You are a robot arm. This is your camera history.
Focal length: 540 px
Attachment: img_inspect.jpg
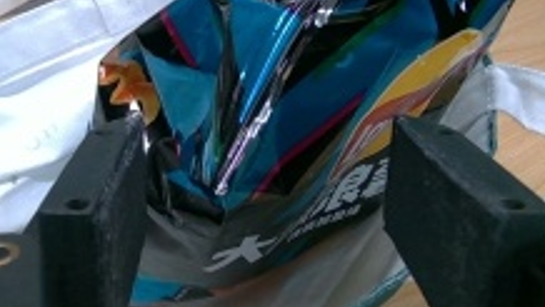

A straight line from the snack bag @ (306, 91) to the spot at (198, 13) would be 3cm long.
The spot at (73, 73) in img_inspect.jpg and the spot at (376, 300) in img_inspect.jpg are 22cm apart.
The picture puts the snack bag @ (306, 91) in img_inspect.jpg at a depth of 12cm.
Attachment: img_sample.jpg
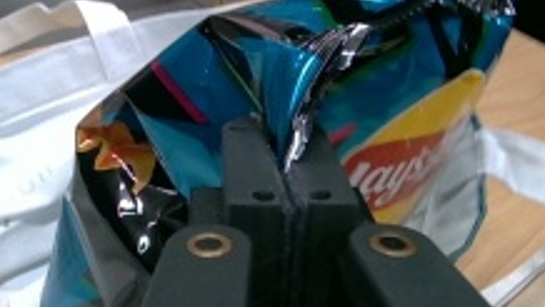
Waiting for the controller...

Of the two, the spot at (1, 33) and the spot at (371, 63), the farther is the spot at (1, 33).
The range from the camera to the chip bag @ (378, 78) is 13cm.
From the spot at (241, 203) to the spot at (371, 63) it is 5cm.
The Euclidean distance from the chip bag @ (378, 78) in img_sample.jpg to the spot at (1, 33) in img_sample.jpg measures 37cm.
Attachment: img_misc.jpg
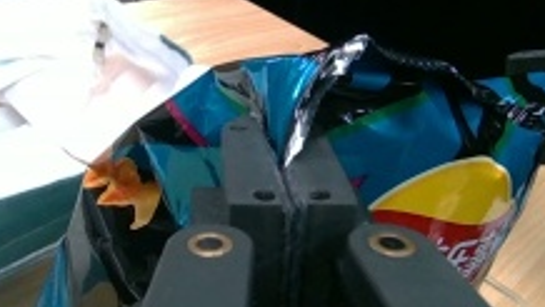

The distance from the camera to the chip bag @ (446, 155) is 13cm.
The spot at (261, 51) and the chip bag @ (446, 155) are 50cm apart.
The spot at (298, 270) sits 9cm from the camera.
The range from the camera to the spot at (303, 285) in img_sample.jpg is 9cm.
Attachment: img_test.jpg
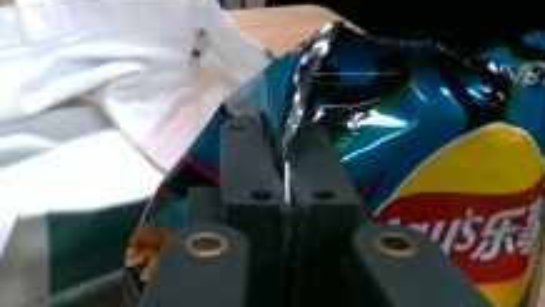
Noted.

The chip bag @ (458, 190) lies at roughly 13cm from the camera.
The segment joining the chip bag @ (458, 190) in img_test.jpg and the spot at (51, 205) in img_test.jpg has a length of 26cm.
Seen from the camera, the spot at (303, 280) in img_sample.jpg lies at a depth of 9cm.
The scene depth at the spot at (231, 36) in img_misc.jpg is 63cm.
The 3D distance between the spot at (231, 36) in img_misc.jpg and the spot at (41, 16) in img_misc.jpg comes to 28cm.
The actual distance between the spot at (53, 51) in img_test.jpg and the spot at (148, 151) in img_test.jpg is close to 10cm.
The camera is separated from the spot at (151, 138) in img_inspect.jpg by 13cm.
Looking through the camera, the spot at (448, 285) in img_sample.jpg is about 7cm away.
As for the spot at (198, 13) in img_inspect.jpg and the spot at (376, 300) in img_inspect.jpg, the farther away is the spot at (376, 300) in img_inspect.jpg.
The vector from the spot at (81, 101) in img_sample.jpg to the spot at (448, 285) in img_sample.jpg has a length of 27cm.
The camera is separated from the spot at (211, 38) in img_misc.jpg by 61cm.
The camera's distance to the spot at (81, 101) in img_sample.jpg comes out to 30cm.
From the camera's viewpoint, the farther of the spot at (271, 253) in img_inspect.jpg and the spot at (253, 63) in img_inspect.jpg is the spot at (271, 253) in img_inspect.jpg.
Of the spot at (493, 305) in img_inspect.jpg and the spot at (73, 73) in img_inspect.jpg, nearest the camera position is the spot at (493, 305) in img_inspect.jpg.
